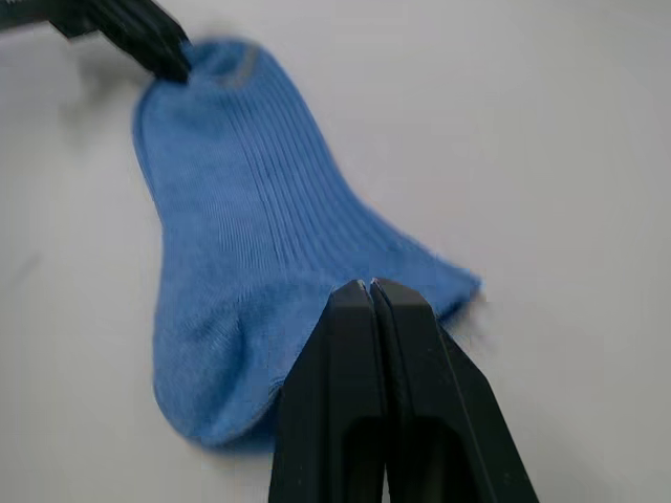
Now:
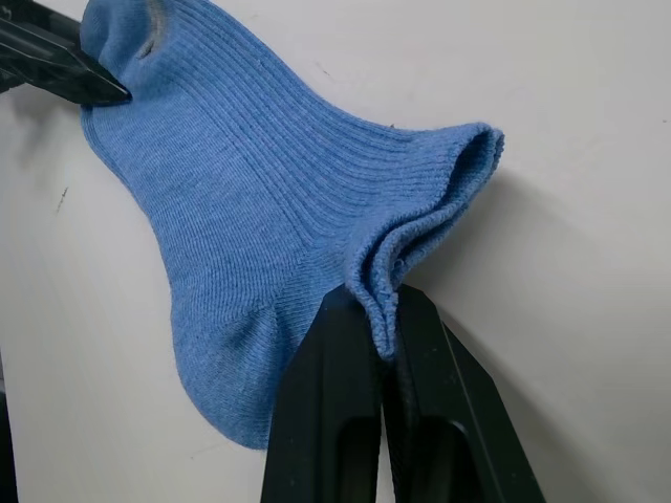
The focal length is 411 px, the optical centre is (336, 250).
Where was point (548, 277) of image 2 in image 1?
out of view
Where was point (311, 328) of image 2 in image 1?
on the gripper
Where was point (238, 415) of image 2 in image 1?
moved
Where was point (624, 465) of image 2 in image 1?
out of view
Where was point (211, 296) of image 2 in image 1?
moved
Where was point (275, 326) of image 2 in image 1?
moved
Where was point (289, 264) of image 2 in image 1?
moved
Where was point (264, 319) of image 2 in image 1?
moved
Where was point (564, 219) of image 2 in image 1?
out of view
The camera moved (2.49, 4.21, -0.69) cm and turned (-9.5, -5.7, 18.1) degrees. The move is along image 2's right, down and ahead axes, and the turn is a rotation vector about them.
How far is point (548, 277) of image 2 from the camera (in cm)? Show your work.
In image 1: out of view, so can't triangulate
Estimated depth ≈ 9.8 cm
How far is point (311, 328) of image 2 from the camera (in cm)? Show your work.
In image 1: it moves with the camera, so can't triangulate
Estimated depth ≈ 7.2 cm
